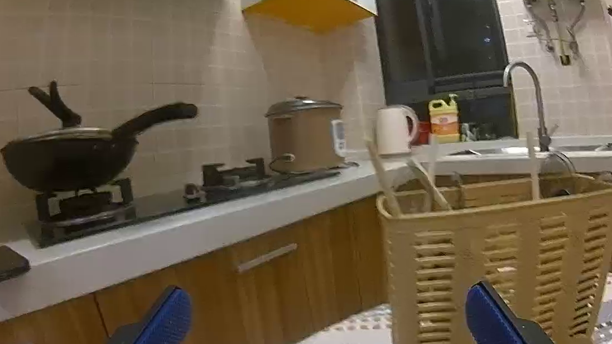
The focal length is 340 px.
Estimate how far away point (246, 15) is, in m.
1.27
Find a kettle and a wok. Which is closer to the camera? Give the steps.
Kettle: pixel (394, 130), depth ~ 156.2 cm
Wok: pixel (68, 158), depth ~ 45.7 cm
Depths: 45.7 < 156.2
Answer: wok
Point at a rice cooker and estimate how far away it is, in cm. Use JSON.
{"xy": [305, 136], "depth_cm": 111.4}
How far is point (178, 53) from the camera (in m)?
1.03
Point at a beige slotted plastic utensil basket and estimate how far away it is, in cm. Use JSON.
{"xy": [497, 270], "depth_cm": 20.3}
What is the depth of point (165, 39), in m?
0.98
